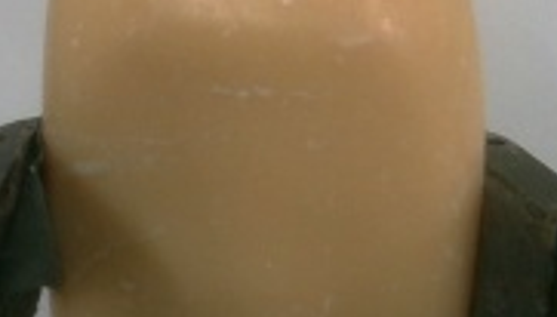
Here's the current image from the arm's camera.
how far apart the surface at (133, 87) and the peach egg-shaped block at (266, 213)
=> Best guess: 2.1 centimetres.
I'd like to know the distance between the surface at (127, 312) and the surface at (416, 124).
=> Approximately 4.1 centimetres.
distance from the surface at (333, 247) to the surface at (410, 50)?
=> Roughly 2.4 centimetres in a straight line.
What distance is the peach egg-shaped block at (266, 213) from the camera at?
=> It's 7.7 centimetres away.
What's the depth to the surface at (333, 247)?
=> About 7.9 centimetres.
Distance between the surface at (146, 300) and the surface at (112, 192) please
=> ~1.4 centimetres
What depth does the camera see the surface at (127, 312) at?
=> I'd say 8.0 centimetres.
